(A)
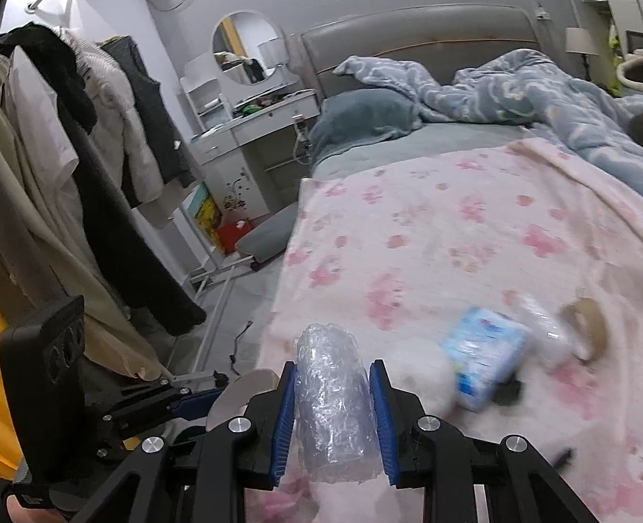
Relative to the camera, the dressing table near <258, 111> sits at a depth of 1.43 meters.
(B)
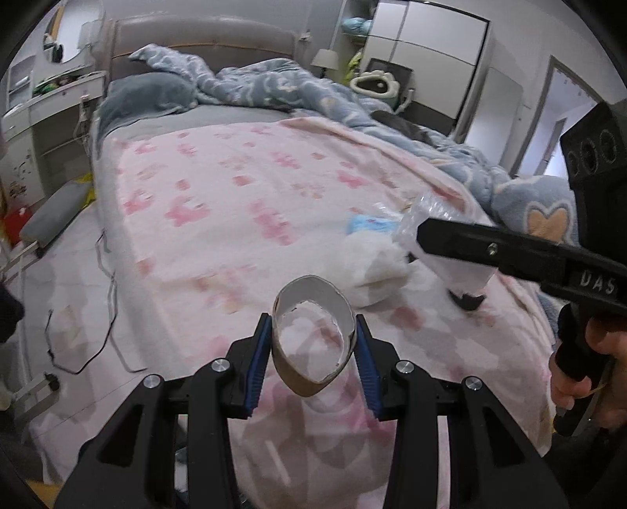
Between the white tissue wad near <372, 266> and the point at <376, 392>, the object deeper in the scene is the white tissue wad near <372, 266>.
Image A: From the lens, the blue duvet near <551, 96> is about 0.40 meters away.
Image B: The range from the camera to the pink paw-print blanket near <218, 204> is 0.27 meters.
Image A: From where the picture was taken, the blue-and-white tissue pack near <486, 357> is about 0.17 meters away.
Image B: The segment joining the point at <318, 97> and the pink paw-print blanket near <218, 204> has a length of 0.55 meters.
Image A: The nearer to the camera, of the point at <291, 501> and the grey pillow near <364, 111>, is the point at <291, 501>.
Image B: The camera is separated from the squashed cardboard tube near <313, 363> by 0.16 meters.
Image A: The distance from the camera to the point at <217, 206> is 1.71 meters.
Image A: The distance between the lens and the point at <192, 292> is 1.38 meters.
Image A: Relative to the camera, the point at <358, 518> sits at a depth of 0.13 meters.
